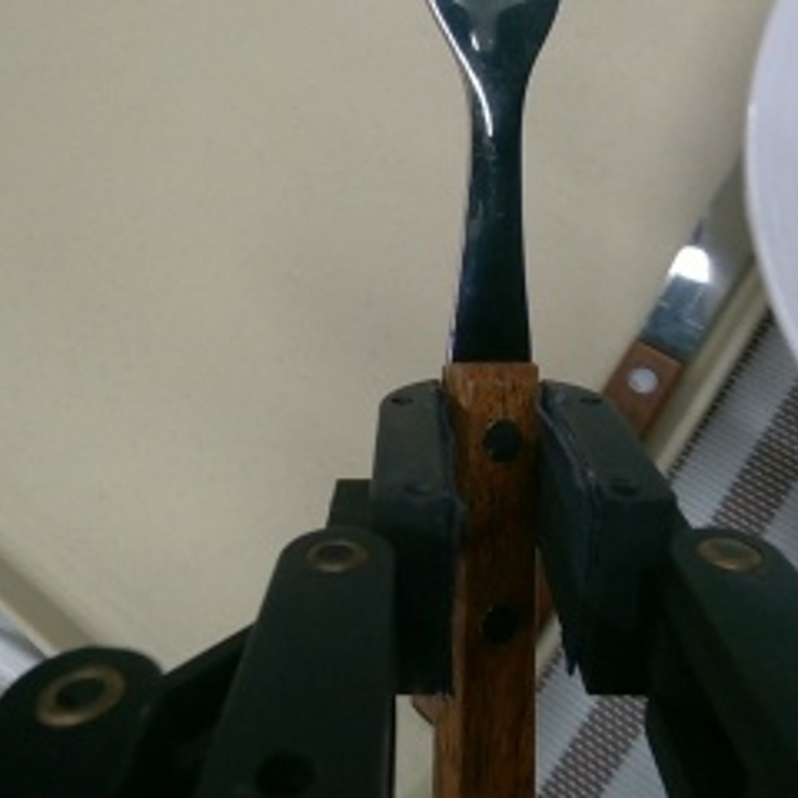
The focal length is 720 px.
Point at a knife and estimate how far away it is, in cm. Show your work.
Position in the image: (716, 257)
Edge pixels: (665, 284), (716, 316)
Size in the image = sqrt((716 - 665)^2 + (316 - 284)^2) = 60 px
Physical size: about 1.4 cm
Depth = focal length * physical size / size in the image = 720 * 1.4 / 60 = 16.8 cm
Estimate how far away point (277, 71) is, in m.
0.212
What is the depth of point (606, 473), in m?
0.075
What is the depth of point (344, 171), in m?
0.201
